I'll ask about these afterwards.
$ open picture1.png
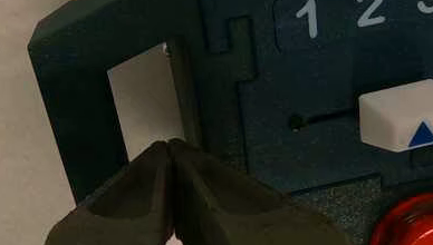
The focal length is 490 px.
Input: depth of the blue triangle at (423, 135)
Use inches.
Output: 4.9 in
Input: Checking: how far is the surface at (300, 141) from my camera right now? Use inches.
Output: 5.3 in
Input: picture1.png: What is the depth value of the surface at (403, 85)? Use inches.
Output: 5.1 in
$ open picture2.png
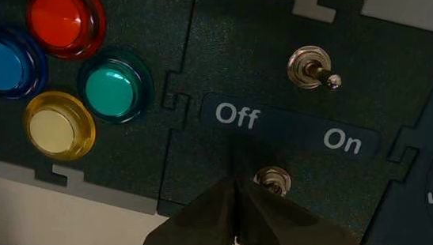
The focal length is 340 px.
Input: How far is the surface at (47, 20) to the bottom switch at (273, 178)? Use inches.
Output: 4.5 in
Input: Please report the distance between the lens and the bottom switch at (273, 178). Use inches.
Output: 5.9 in
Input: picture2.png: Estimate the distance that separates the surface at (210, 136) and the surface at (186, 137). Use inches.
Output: 0.4 in
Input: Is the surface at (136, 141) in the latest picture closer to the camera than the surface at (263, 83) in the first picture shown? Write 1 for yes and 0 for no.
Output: 0
